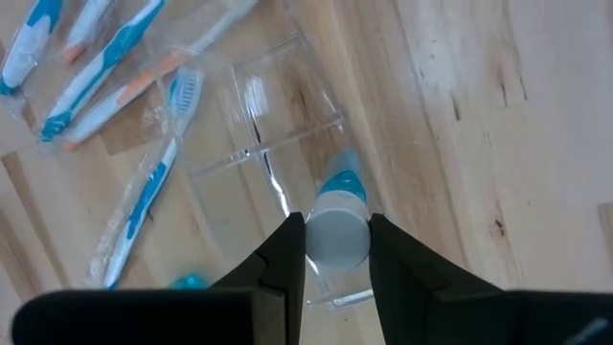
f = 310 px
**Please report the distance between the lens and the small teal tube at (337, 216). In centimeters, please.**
Approx. 9.5 centimeters

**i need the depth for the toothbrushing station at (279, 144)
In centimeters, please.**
Approx. 19.6 centimeters

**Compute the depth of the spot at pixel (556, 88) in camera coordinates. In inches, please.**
Approx. 6.6 inches

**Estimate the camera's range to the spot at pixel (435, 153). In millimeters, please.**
Approx. 184 millimeters

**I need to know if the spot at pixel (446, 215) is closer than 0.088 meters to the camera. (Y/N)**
N

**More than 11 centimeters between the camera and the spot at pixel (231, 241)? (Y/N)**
Y

